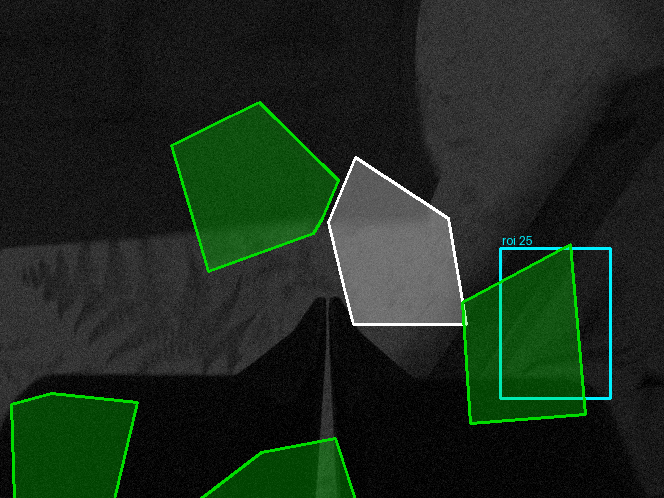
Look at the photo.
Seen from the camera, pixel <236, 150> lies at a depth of 11.0 in.
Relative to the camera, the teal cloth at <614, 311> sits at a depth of 12.2 in.
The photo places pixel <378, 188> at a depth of 11.8 in.
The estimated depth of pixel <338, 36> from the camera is 11.0 in.
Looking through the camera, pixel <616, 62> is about 12.4 in away.
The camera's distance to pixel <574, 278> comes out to 12.4 in.
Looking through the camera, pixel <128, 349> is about 11.2 in away.
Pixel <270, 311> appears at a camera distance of 11.7 in.
